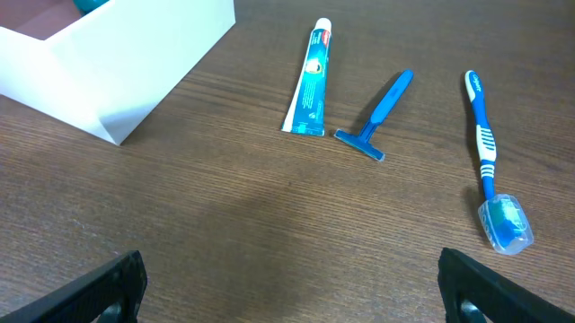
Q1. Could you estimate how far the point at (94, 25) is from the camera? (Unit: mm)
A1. Estimated at 168mm.

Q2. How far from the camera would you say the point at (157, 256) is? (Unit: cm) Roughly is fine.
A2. Roughly 19cm.

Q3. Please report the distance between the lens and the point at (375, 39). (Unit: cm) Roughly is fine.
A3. I'd say 32cm.

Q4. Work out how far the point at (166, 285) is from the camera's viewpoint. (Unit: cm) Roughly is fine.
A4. The depth is 18cm.

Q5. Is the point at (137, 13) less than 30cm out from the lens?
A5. Yes

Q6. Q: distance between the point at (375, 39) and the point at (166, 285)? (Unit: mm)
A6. ~311mm

